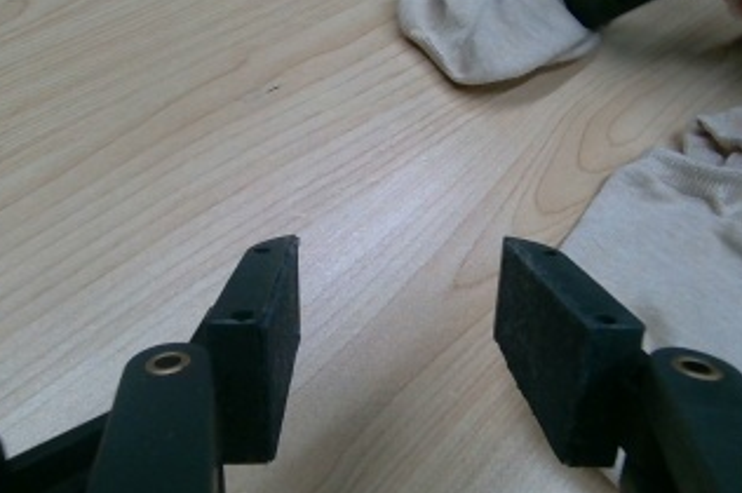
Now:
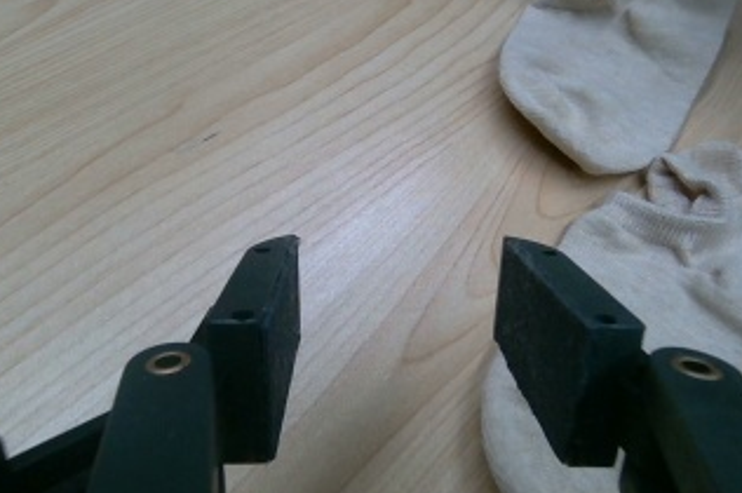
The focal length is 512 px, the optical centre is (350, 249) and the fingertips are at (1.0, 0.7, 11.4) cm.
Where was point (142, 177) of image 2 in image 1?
[212, 121]
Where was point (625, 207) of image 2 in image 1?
[662, 160]
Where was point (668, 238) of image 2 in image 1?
[702, 188]
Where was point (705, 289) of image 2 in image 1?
[737, 236]
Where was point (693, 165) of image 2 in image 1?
[728, 126]
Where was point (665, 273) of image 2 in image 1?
[699, 221]
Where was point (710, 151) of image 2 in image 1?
out of view
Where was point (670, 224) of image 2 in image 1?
[705, 175]
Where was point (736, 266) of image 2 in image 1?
out of view
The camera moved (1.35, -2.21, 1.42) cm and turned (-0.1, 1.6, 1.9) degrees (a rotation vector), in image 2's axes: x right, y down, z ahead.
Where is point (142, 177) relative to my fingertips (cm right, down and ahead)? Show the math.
Same point in image 1: (212, 121)
Lens distortion: small
Corrected for the turn = (212, 121) rotated by (0.1, -1.6, -1.9) degrees = (192, 124)
Disparity in y = 124 - 177 = -53 px
Pixels from centre = 124 - 249 = -125 px
Depth = (focal length · move down - pixels from centre · move ahead) / disparity = (512 · (-2.21) - (-125) · 1.42) / (-53) = (-1131.52 - (-177.5)) / (-53) = -954.02 / (-53) = 18.0 cm
Right of the camera = (x - centre x) · depth / focal length = (142 - 350) · 18.0 / 512 = -7.3 cm
Down from the camera = (y - centre y) · depth / focal length = (177 - 249) · 18.0 / 512 = -2.5 cm
Offset = (right, down, depth) - fingertips = (-7.3, -2.5, 18.0) - (1.0, 0.7, 11.4) = (-8.3, -3.2, 6.6) cm
Would closing now pinch that exact spot? no
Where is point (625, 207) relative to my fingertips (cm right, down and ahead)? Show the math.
Same point in image 1: (662, 160)
Lens distortion: small
Corrected for the turn = (662, 160) rotated by (0.1, -1.6, -1.9) degrees = (640, 151)
Disparity in y = 151 - 207 = -56 px
Pixels from centre = 151 - 249 = -98 px
Depth = (focal length · move down - pixels from centre · move ahead) / disparity = (512 · (-2.21) - (-98) · 1.42) / (-56) = (-1131.52 - (-139.16)) / (-56) = -992.36 / (-56) = 17.7 cm
Right of the camera = (x - centre x) · depth / focal length = (625 - 350) · 17.7 / 512 = 9.5 cm
Down from the camera = (y - centre y) · depth / focal length = (207 - 249) · 17.7 / 512 = -1.5 cm
Offset = (right, down, depth) - fingertips = (9.5, -1.5, 17.7) - (1.0, 0.7, 11.4) = (8.5, -2.2, 6.3) cm
Would closing now pinch that exact spot? no
